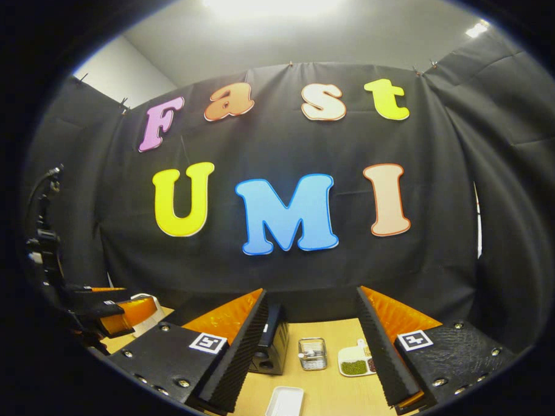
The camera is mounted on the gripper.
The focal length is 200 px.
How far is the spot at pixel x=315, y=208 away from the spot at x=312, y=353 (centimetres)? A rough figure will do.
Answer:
They're about 56cm apart.
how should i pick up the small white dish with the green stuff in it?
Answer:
keep it level and lift it gently so the green contents don't spill.
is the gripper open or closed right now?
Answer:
it's open, with a clear gap between the two fingers.
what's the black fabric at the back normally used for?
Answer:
as a plain backdrop or screen
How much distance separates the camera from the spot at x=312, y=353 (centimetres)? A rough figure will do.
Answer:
Depth: 40cm.
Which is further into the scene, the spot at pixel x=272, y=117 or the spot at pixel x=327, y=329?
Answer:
The spot at pixel x=272, y=117 is farther.
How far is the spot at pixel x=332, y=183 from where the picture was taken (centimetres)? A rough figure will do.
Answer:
Roughly 69cm from the viewpoint.
